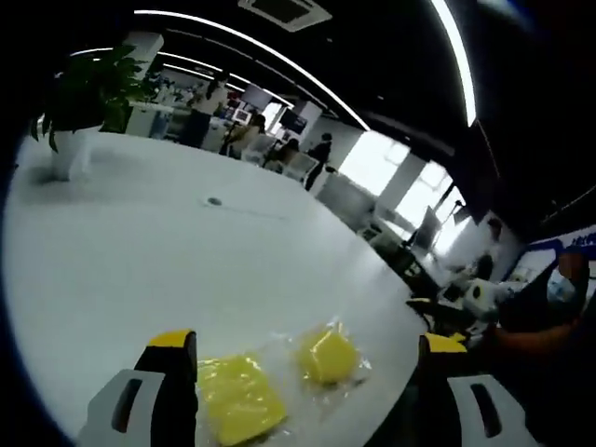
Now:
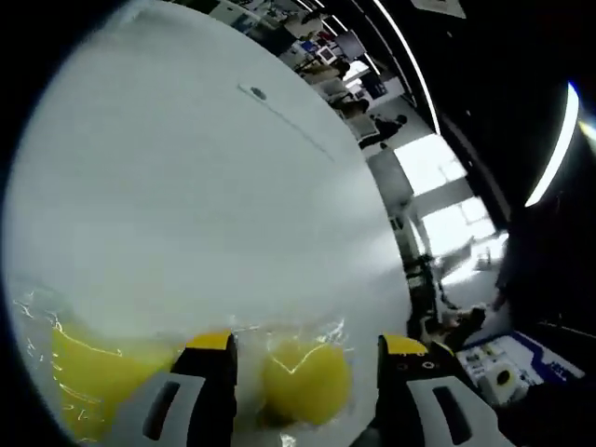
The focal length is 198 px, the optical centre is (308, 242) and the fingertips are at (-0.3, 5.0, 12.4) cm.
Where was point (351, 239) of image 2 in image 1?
[330, 270]
